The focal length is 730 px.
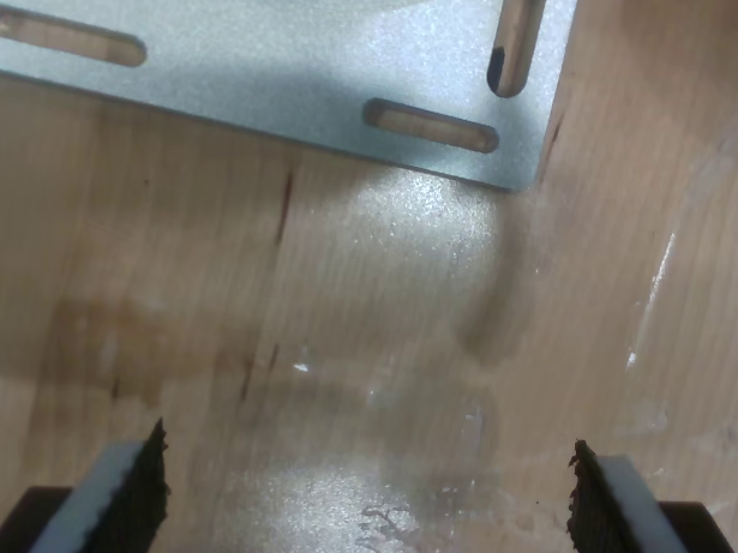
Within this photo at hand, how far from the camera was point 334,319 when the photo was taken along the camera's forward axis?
0.178 metres

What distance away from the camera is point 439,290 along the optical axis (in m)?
0.181

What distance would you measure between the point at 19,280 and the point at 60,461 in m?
0.044

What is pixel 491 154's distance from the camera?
174mm

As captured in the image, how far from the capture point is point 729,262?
191 millimetres

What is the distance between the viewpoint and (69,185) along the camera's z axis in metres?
0.164

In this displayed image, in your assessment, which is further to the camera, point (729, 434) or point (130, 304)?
point (729, 434)

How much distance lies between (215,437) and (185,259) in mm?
44

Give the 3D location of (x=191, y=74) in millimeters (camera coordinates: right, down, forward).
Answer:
(-39, -44, 160)

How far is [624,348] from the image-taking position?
19.1 centimetres

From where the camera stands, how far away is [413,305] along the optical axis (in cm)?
18.0

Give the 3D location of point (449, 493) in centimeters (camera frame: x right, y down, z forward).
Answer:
(2.1, 5.6, 19.0)

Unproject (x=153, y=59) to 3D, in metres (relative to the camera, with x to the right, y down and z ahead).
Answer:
(-0.046, -0.047, 0.159)

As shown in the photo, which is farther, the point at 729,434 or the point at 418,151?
the point at 729,434

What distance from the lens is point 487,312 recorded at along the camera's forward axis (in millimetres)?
184

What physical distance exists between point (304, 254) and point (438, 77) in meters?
0.052

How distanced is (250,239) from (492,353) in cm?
6.7

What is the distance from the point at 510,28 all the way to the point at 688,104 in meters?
0.051

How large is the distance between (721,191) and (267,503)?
13.9cm

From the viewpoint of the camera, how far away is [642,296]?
189mm
